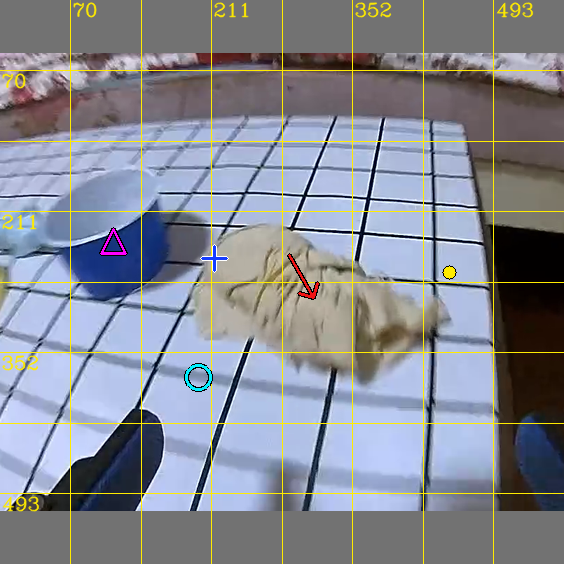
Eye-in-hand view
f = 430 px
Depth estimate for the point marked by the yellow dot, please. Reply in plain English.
Roughly 9.3 inches from the viewpoint.
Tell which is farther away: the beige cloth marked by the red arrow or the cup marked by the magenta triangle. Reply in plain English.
The cup is deeper.
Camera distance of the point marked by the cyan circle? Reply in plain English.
8.2 inches.
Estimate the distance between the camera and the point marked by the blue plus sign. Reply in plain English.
About 9.2 inches from the camera.
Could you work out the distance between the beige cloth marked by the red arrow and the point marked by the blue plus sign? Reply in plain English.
Close to 2.8 inches.
